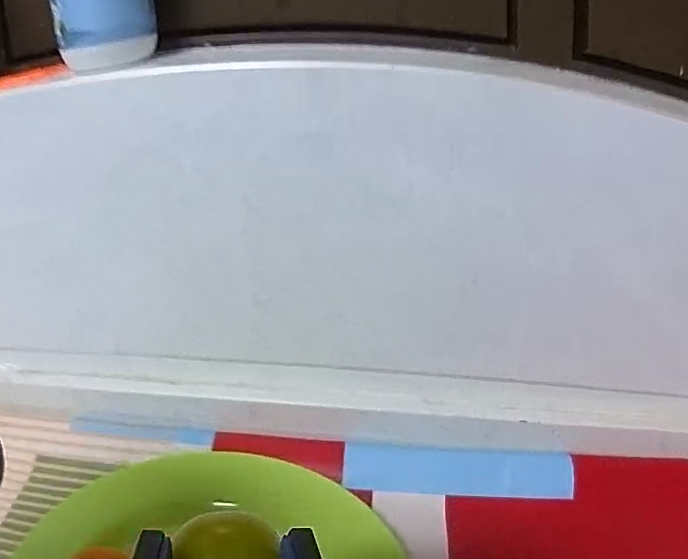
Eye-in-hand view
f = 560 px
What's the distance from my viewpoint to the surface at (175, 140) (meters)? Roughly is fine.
It's 0.29 m away.
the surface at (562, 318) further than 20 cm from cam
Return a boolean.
True
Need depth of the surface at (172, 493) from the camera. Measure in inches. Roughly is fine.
12 in, roughly.
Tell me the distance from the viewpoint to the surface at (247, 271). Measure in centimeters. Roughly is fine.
Approximately 33 cm.
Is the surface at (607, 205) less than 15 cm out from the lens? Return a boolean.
False
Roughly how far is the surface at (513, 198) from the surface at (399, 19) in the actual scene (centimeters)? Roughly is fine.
Roughly 13 cm in a straight line.
